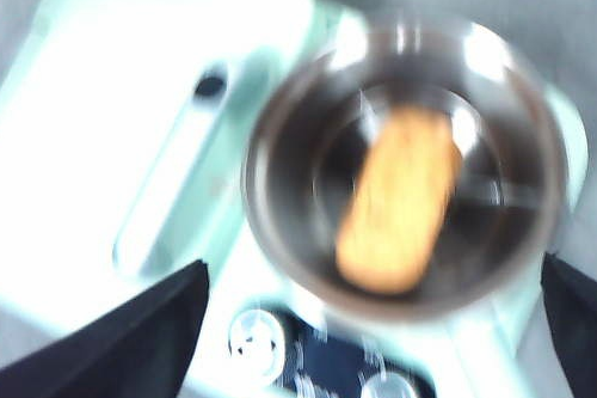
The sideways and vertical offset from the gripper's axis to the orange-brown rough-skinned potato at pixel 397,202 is 10 millimetres right and 44 millimetres down.
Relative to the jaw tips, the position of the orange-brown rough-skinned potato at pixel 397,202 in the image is higher.
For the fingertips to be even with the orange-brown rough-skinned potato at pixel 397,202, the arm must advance 122 millimetres.
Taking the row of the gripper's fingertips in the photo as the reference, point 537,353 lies below it.
